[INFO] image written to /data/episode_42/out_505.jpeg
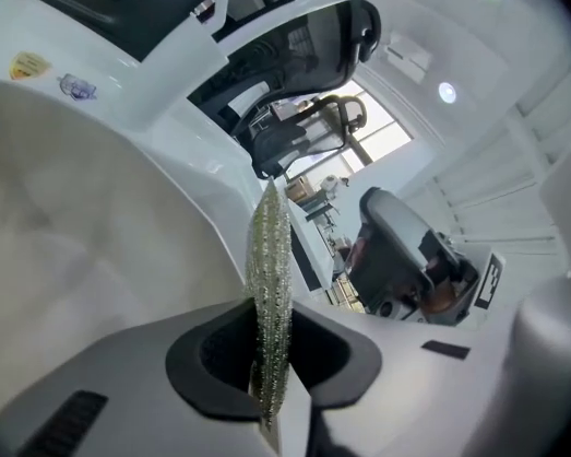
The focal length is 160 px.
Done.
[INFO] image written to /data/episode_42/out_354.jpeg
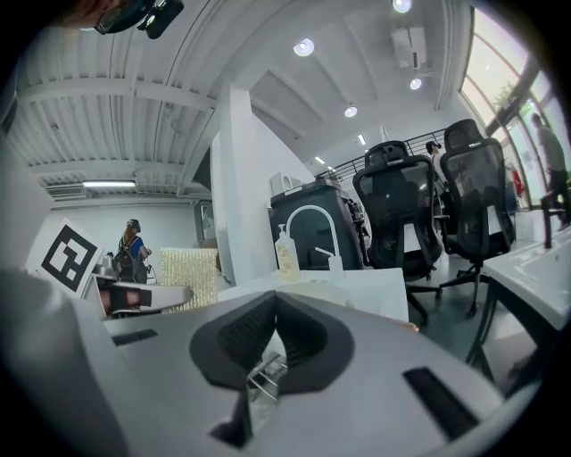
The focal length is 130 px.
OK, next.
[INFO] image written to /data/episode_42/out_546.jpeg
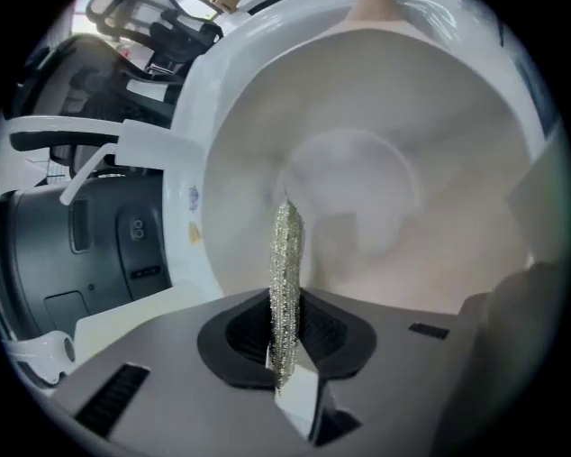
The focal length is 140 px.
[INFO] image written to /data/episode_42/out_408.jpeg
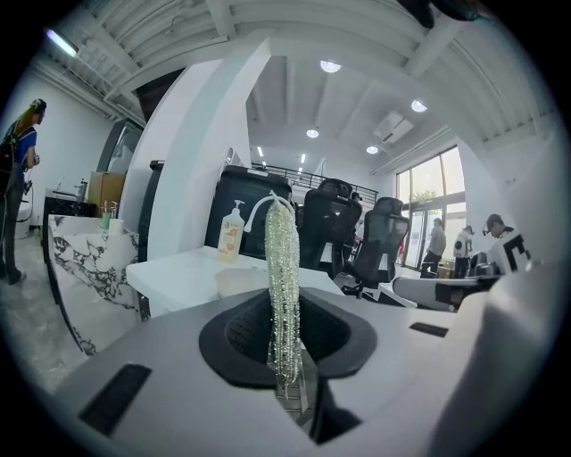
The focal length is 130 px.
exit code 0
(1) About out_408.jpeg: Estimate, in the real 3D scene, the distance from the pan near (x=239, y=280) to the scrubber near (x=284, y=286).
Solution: 43.8cm
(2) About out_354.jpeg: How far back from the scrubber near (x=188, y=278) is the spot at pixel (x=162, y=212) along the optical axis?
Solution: 265.3cm
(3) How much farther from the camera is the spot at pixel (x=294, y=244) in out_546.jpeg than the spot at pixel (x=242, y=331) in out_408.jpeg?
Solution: 2.8cm
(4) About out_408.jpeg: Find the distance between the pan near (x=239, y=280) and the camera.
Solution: 45.9cm
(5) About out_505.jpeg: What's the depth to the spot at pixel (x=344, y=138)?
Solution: 107.1cm
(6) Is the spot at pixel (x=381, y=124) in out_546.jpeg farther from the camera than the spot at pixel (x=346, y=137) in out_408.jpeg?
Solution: No
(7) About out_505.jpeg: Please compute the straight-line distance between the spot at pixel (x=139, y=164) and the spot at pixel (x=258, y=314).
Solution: 15.7cm
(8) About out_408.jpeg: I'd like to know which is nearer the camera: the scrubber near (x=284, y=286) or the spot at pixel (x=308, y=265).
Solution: The scrubber near (x=284, y=286)
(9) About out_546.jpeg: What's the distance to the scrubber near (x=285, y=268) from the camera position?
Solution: 8.9cm
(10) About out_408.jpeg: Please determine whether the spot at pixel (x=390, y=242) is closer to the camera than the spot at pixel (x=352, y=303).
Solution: No
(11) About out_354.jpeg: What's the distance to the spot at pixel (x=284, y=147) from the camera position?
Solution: 289.7cm
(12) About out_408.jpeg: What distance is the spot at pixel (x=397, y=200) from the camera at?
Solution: 103.5cm
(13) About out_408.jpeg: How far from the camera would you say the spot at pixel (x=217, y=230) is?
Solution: 82.1cm
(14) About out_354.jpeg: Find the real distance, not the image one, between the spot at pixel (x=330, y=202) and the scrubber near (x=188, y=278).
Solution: 82.4cm
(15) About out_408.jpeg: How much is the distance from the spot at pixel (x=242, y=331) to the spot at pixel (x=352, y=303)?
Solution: 6.8cm
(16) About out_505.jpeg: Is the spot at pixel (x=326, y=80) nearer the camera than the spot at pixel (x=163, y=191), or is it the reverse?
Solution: The spot at pixel (x=163, y=191)
